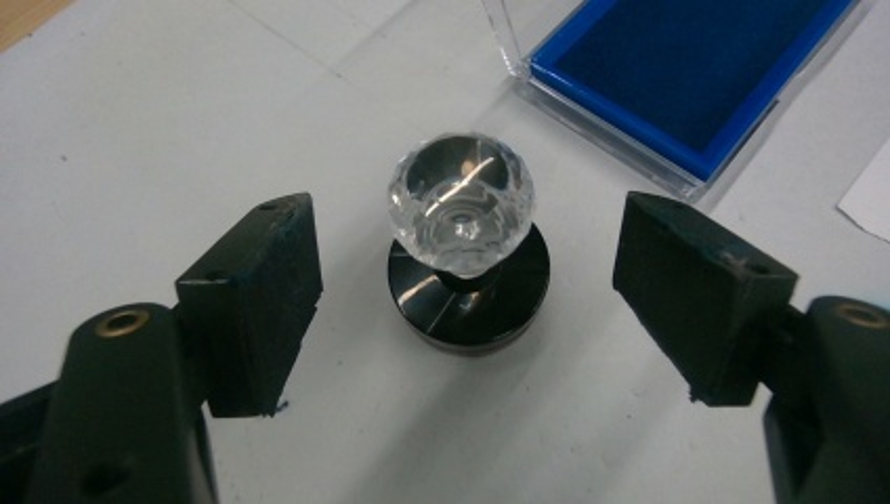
Measuring in pixels up from the bottom edge of the photo, is the black disc at a lesser height than the faceted crystal knob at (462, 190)?

yes

If objects in the photo were listed from top to bottom, which of the faceted crystal knob or the black disc would come earlier?

the faceted crystal knob

